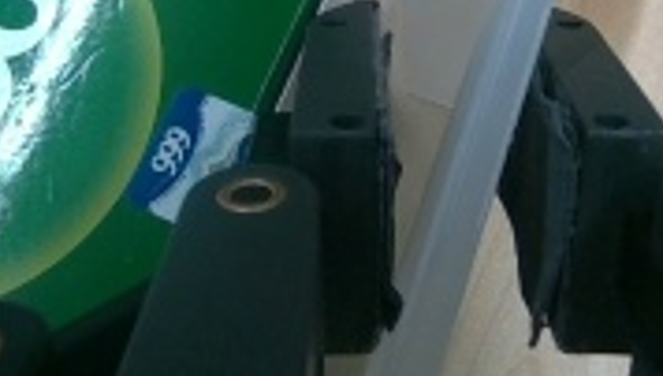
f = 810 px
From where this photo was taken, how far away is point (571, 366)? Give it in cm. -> ~16.1cm
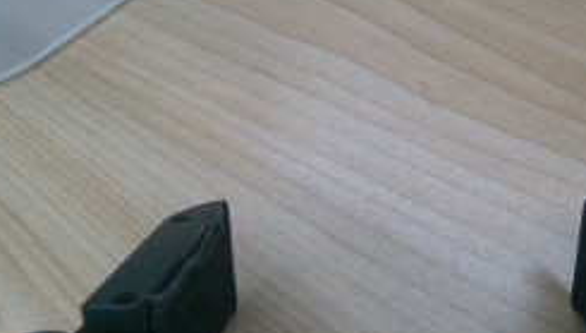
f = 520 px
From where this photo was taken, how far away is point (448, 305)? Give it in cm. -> ~10.1cm
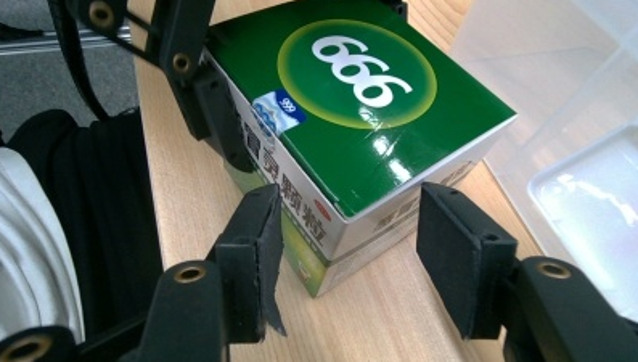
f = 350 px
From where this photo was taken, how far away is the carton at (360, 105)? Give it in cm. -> ~10.9cm
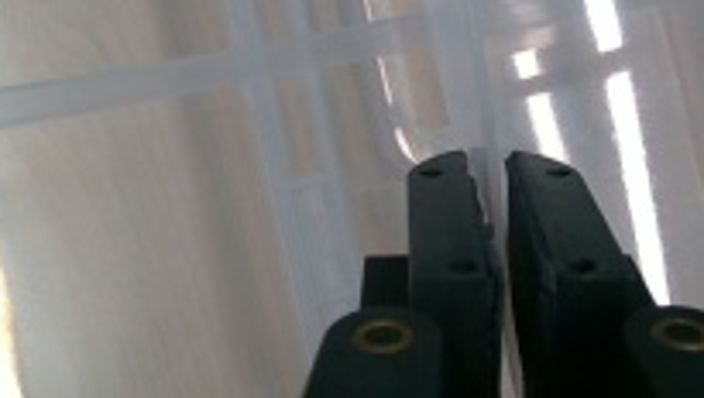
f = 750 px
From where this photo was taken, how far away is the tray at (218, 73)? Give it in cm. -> ~27.2cm
